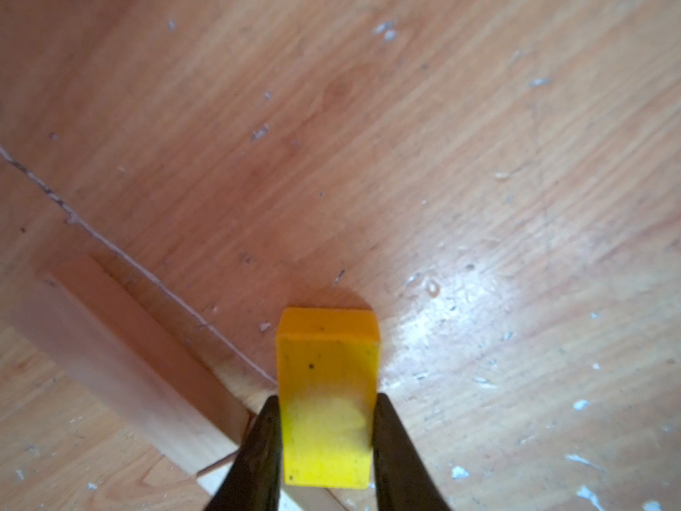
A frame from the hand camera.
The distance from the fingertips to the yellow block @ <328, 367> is 24 millimetres.
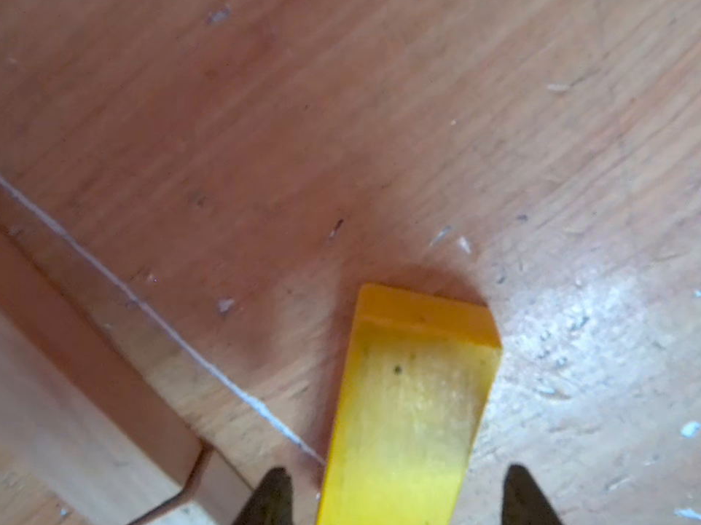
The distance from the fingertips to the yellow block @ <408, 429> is 11 millimetres.
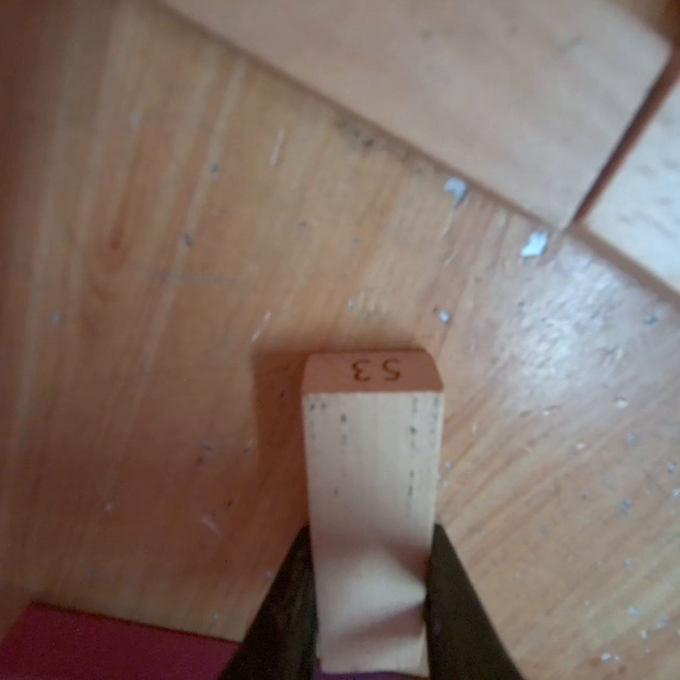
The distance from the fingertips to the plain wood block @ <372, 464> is 38 millimetres.
